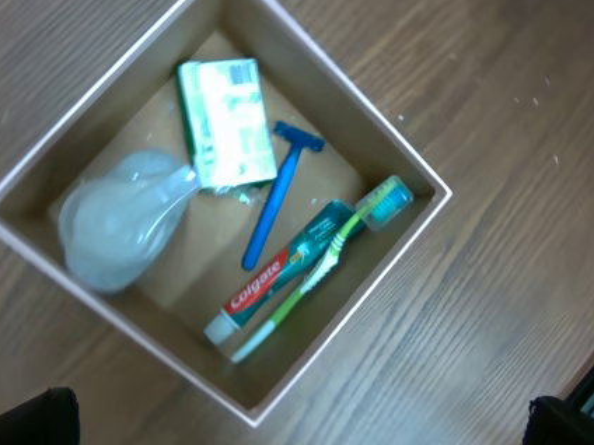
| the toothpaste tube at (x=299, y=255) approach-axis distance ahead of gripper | 0.235 m |
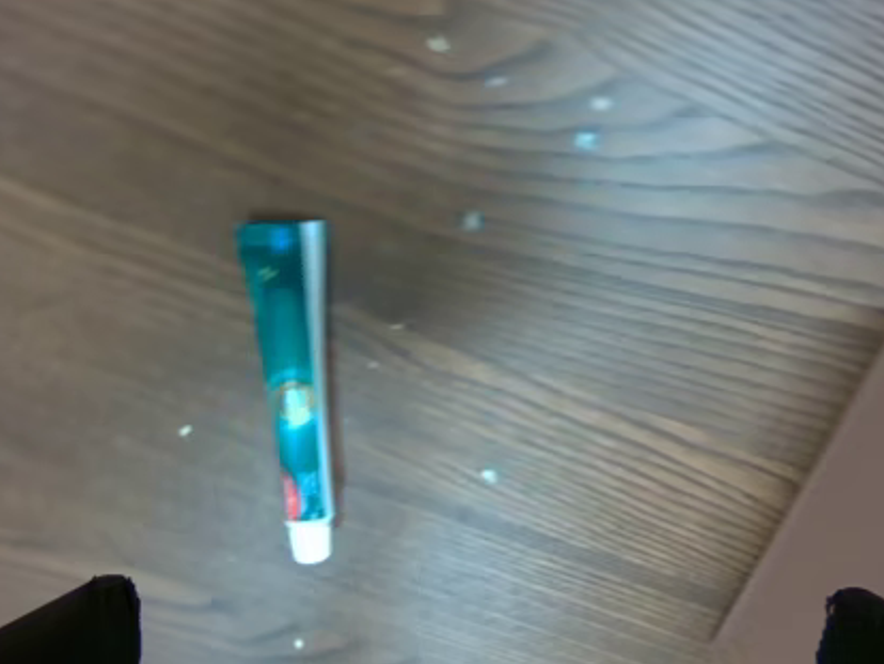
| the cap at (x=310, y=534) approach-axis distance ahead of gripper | 0.175 m |
